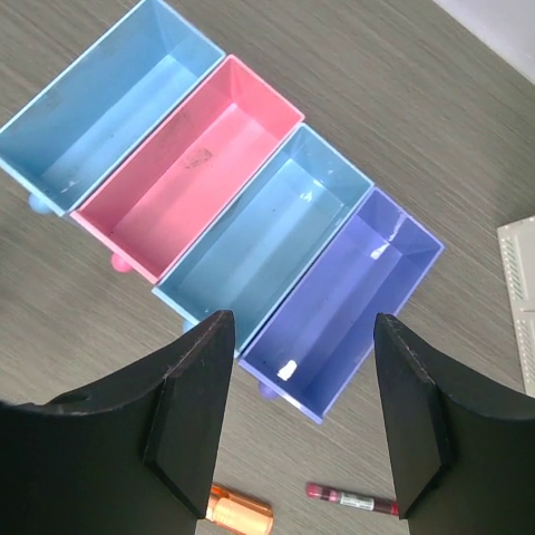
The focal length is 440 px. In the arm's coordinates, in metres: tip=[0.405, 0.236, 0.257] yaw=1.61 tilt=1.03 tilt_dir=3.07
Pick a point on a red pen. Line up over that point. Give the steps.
Red pen: pixel (314, 490)
Where the gripper would land: (264, 325)
Offset right in the image: about 0.052 m
Offset up in the image: about -0.139 m
Image right, in the arm's axes = (cos(yaw), sin(yaw)) = (cos(1.61), sin(1.61)) = (-0.039, 0.999)
Image up, in the arm's axes = (-sin(yaw), cos(yaw)) = (-0.999, -0.039)
Move = offset right * image right + offset up * image up = 0.052 * (-0.039, 0.999) + (-0.139) * (-0.999, -0.039) = (0.137, 0.057) m
Target = tip + move = (0.405, 0.236) + (0.137, 0.057) = (0.542, 0.293) m
Length of the move = sqrt(0.137^2 + 0.057^2) = 0.148 m
Lined up already (within 0.02 m)? 0.148 >= 0.02, so no
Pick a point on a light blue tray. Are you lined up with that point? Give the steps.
Light blue tray: pixel (81, 125)
Where the gripper would land: (264, 325)
Offset right in the image: about -0.151 m
Offset up in the image: about 0.163 m
Image right, in the arm's axes = (cos(yaw), sin(yaw)) = (cos(1.61), sin(1.61)) = (-0.039, 0.999)
Image up, in the arm's axes = (-sin(yaw), cos(yaw)) = (-0.999, -0.039)
Move = offset right * image right + offset up * image up = -0.151 * (-0.039, 0.999) + 0.163 * (-0.999, -0.039) = (-0.157, -0.157) m
Target = tip + move = (0.405, 0.236) + (-0.157, -0.157) = (0.248, 0.079) m
Length of the move = sqrt((-0.157)^2 + (-0.157)^2) = 0.222 m
Lined up (within 0.02 m)? 0.222 >= 0.02, so no
